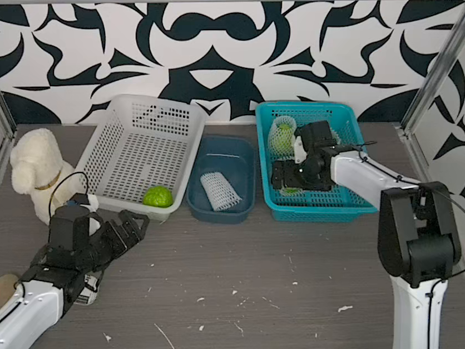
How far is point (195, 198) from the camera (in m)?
1.057
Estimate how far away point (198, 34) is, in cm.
104.6
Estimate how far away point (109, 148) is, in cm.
112.5
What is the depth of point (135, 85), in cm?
115.4
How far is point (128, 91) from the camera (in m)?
1.171
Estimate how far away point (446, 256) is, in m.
0.591
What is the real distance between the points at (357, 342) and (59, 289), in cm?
60.7
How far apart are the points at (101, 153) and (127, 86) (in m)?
0.208
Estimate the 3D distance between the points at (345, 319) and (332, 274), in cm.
10.0
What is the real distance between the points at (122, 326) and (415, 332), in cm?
54.4
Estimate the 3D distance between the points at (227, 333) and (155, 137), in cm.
55.7
